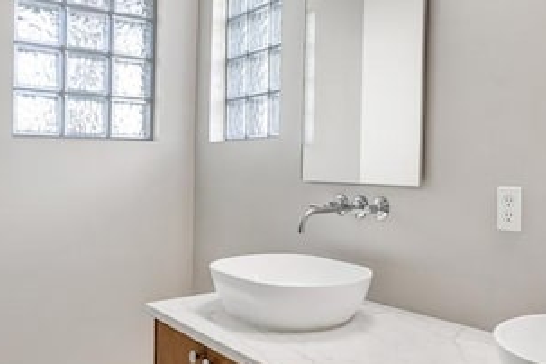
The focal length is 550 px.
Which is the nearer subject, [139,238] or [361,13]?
[361,13]

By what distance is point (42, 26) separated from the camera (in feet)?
8.24

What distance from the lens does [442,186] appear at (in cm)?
151

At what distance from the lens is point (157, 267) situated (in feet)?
9.07

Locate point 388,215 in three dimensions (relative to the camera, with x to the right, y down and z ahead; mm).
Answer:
(365, 104, 1683)

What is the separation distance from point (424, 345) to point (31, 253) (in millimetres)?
1777

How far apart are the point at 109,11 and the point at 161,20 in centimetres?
23

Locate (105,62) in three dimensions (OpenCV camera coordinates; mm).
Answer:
(-755, -558, 2673)

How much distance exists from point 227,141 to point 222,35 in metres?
0.55

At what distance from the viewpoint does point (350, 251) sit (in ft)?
6.05

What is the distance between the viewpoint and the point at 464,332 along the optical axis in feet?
4.52

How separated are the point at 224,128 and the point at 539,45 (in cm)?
170

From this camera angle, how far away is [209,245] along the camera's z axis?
8.91 ft

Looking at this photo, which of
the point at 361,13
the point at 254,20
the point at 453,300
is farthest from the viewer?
the point at 254,20

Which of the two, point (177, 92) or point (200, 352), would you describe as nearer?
point (200, 352)

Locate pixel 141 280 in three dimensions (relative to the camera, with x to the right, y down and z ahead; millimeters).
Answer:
(-599, 459, 2720)

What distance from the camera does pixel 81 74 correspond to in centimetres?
262

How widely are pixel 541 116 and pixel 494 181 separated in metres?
0.21

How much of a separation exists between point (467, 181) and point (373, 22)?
24.1 inches

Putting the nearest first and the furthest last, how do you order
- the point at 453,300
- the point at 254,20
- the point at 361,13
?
the point at 453,300, the point at 361,13, the point at 254,20

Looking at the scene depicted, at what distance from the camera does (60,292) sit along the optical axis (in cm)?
252

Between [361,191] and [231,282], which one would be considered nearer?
[231,282]

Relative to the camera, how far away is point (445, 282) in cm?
149
